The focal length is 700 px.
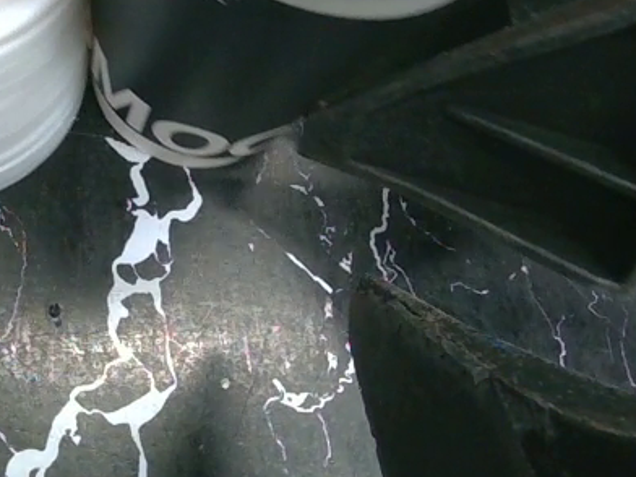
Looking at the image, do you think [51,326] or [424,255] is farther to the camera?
[424,255]

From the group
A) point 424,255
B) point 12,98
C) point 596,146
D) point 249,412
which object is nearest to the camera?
point 12,98

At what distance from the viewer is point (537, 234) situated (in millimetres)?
173

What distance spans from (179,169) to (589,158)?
10.3 centimetres

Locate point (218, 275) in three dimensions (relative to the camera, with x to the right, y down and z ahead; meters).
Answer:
(-0.028, 0.010, 0.196)

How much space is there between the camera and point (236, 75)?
15.0cm

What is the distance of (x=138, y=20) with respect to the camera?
0.471 ft

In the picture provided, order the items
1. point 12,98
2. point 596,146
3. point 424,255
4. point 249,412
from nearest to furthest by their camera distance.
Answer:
point 12,98 → point 596,146 → point 249,412 → point 424,255

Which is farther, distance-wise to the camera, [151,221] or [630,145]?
[151,221]

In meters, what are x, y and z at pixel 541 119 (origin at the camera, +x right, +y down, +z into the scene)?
(0.046, -0.026, 0.162)

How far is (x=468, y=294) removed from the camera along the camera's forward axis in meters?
0.228

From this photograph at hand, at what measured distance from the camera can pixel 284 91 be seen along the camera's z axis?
0.518 ft

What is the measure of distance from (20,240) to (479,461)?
5.04 inches

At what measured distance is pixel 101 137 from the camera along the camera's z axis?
0.631ft

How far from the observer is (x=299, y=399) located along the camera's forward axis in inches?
7.68

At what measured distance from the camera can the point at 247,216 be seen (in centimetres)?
20.5

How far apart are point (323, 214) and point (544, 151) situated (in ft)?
0.236

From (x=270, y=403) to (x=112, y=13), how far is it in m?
0.108

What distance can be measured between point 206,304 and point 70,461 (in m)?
0.054

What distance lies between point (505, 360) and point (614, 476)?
3.4 cm

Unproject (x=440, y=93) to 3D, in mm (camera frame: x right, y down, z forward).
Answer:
(26, -32, 161)

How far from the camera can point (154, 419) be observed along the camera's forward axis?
17.7 cm
